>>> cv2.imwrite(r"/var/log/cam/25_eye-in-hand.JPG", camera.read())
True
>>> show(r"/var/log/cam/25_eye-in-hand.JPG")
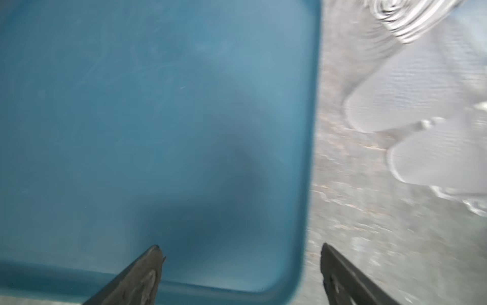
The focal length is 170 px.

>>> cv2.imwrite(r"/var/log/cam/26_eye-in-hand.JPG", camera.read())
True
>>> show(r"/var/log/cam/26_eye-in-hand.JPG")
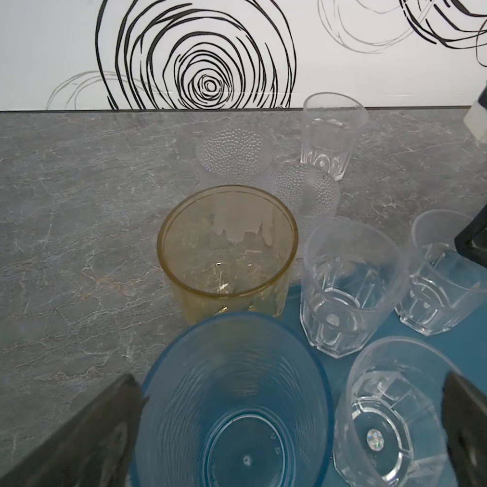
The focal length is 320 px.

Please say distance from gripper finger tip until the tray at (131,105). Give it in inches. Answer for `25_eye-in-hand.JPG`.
About 5 inches
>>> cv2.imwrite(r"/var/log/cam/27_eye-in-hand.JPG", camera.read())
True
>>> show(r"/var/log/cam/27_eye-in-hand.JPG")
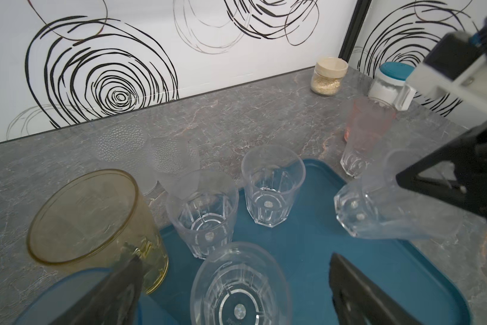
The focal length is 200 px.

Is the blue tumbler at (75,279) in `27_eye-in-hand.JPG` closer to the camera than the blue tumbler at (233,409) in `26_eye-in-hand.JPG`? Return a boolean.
True
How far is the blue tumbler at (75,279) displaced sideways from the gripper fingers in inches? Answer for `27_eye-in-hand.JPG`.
4 inches to the left
